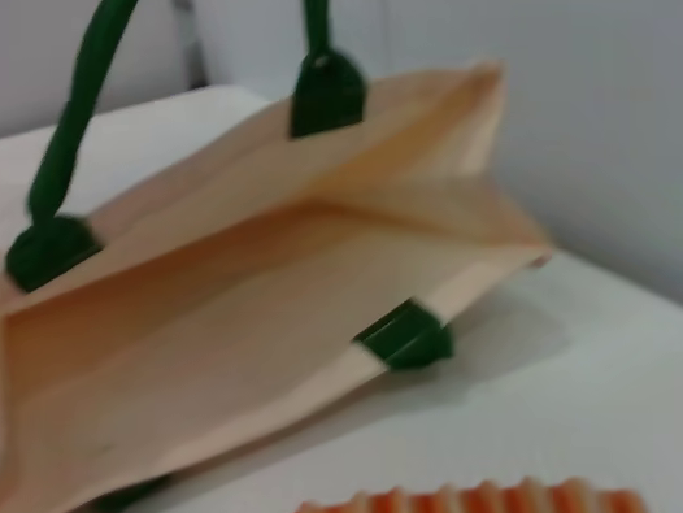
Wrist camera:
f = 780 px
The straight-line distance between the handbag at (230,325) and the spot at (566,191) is 25 centimeters.
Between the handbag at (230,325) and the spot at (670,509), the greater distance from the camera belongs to the handbag at (230,325).
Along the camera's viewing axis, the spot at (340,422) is 39 centimeters out.
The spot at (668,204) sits 47 centimeters from the camera.
